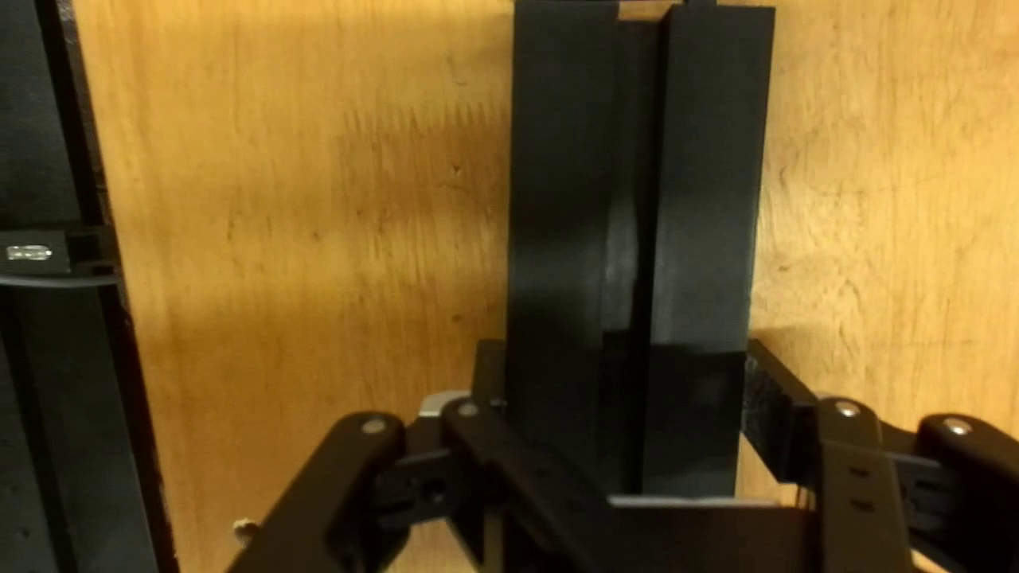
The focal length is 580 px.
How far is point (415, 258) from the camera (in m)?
0.172
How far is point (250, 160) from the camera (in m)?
0.168
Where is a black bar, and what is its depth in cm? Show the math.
Location: (716, 46)
Opposite edges: (656, 248), (753, 253)
Span in pixels = √((753 − 656)² + (253 − 248)²) = 97 px
Actual span ≈ 2.4 cm
Depth = focal length × actual span ÷ span in pixels = 580 × 2.4 ÷ 97 = 14.4 cm
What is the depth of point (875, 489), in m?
0.091
